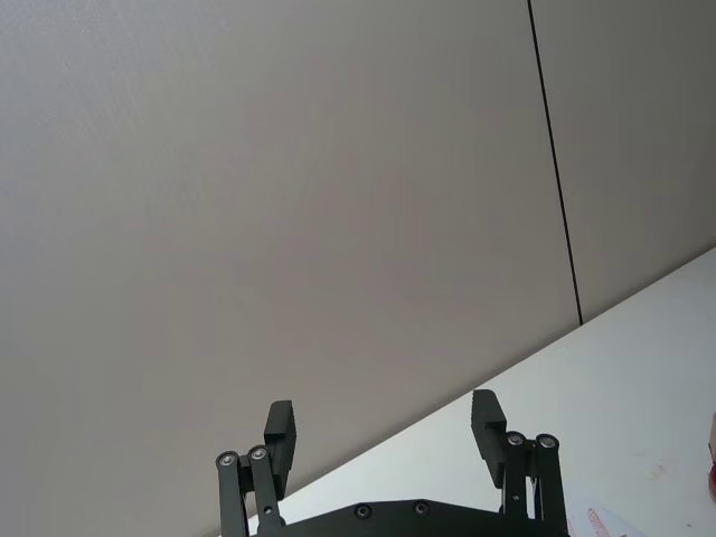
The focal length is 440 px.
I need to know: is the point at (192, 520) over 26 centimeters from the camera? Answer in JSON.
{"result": true}
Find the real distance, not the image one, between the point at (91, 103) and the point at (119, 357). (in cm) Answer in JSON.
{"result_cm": 19}
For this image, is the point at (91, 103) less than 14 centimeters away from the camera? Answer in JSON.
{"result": false}
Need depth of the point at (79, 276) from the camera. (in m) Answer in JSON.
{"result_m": 0.33}
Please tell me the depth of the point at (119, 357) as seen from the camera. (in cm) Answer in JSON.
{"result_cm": 35}
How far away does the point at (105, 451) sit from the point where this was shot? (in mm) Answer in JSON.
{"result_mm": 352}
